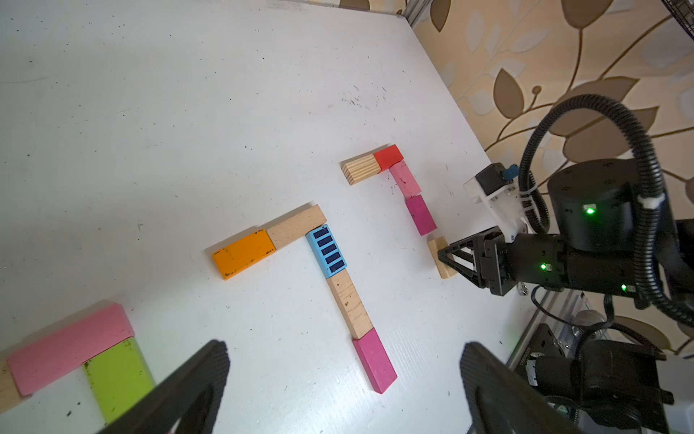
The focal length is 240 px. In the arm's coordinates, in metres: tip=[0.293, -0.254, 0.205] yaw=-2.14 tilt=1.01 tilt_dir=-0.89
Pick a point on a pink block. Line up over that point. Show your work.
Pink block: at (61, 353)
Spot straight below the gripper: (262, 349)
Error right in the picture ≈ -0.144 m
Error up in the picture ≈ -0.002 m
Picture right, in the arm's axes = (cos(yaw), sin(yaw)) = (cos(-2.14), sin(-2.14)) = (-0.539, -0.842)
Picture up, in the arm's axes = (-sin(yaw), cos(yaw)) = (0.842, -0.539)
Move = error right × picture right + error up × picture up = -0.144 × (-0.539, -0.842) + (-0.002) × (0.842, -0.539) = (0.076, 0.122) m
Goal = tip + move = (0.293, -0.254) + (0.076, 0.122) = (0.369, -0.132) m
Length of the move = √(0.076² + 0.122²) = 0.144 m
Already lined up (within 0.02 m)? 0.144 ≥ 0.02, so no
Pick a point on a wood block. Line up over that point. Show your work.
Wood block: at (290, 229)
Spot straight below the gripper: (262, 349)
Error right in the picture ≈ 0.011 m
Error up in the picture ≈ 0.119 m
Picture right, in the arm's axes = (cos(yaw), sin(yaw)) = (cos(-2.14), sin(-2.14)) = (-0.539, -0.842)
Picture up, in the arm's axes = (-sin(yaw), cos(yaw)) = (0.842, -0.539)
Move = error right × picture right + error up × picture up = 0.011 × (-0.539, -0.842) + 0.119 × (0.842, -0.539) = (0.094, -0.073) m
Goal = tip + move = (0.293, -0.254) + (0.094, -0.073) = (0.387, -0.327) m
Length of the move = √(0.094² + (-0.073)²) = 0.119 m
Already lined up (within 0.02 m)? 0.119 ≥ 0.02, so no
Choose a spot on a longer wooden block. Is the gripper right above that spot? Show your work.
Longer wooden block: at (355, 315)
Spot straight below the gripper: (262, 349)
Error right in the picture ≈ 0.099 m
Error up in the picture ≈ 0.033 m
Picture right, in the arm's axes = (cos(yaw), sin(yaw)) = (cos(-2.14), sin(-2.14)) = (-0.539, -0.842)
Picture up, in the arm's axes = (-sin(yaw), cos(yaw)) = (0.842, -0.539)
Move = error right × picture right + error up × picture up = 0.099 × (-0.539, -0.842) + 0.033 × (0.842, -0.539) = (-0.026, -0.101) m
Goal = tip + move = (0.293, -0.254) + (-0.026, -0.101) = (0.267, -0.355) m
Length of the move = √((-0.026)² + (-0.101)²) = 0.104 m
Lined up (within 0.02 m)? 0.104 ≥ 0.02, so no
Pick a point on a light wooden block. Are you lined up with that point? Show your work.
Light wooden block: at (360, 169)
Spot straight below the gripper: (262, 349)
Error right in the picture ≈ 0.106 m
Error up in the picture ≈ 0.228 m
Picture right, in the arm's axes = (cos(yaw), sin(yaw)) = (cos(-2.14), sin(-2.14)) = (-0.539, -0.842)
Picture up, in the arm's axes = (-sin(yaw), cos(yaw)) = (0.842, -0.539)
Move = error right × picture right + error up × picture up = 0.106 × (-0.539, -0.842) + 0.228 × (0.842, -0.539) = (0.135, -0.212) m
Goal = tip + move = (0.293, -0.254) + (0.135, -0.212) = (0.428, -0.466) m
Length of the move = √(0.135² + (-0.212)²) = 0.251 m
Lined up (within 0.02 m)? 0.251 ≥ 0.02, so no
